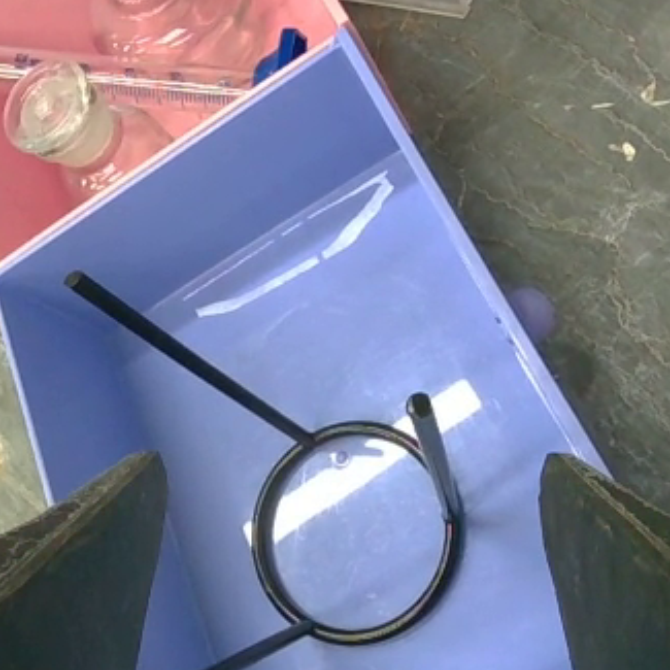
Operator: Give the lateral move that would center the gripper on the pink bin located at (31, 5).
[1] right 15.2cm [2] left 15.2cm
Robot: [2]
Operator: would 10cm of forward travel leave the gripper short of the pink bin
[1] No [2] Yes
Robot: [2]
